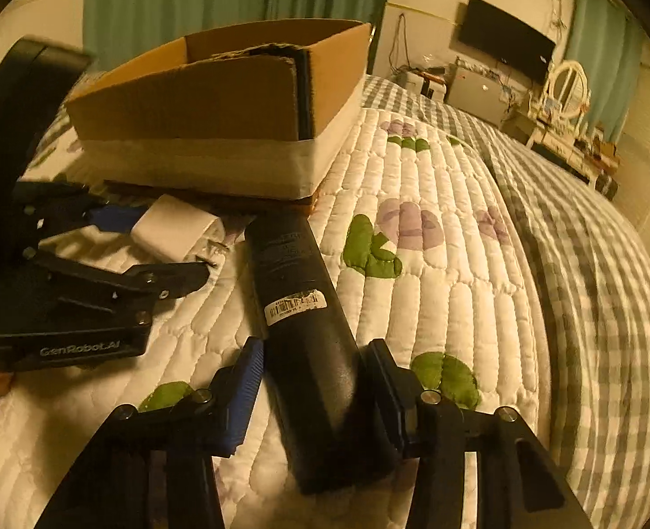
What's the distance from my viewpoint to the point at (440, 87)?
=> 1.307 meters
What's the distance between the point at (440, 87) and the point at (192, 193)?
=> 1.729 meters
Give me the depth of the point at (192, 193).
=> 0.176 meters
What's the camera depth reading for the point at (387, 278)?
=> 0.139 meters
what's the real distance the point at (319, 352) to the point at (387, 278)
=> 0.056 meters
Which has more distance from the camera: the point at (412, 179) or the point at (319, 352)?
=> The point at (412, 179)
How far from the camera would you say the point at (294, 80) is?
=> 0.100 meters
